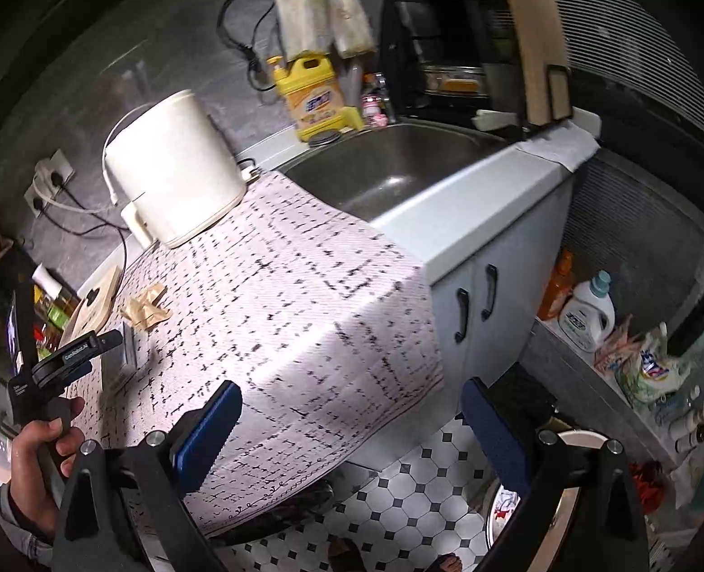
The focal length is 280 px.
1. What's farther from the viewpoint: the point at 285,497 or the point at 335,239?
the point at 285,497
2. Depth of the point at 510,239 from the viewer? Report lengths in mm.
about 344 millimeters
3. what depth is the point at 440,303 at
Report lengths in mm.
about 330 millimeters
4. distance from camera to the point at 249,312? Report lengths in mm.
about 275 millimeters
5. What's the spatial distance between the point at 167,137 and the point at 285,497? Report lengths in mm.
about 638 millimeters
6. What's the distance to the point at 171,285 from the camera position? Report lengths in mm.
about 379 millimeters
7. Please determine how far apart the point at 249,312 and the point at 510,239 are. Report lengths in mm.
about 352 millimeters
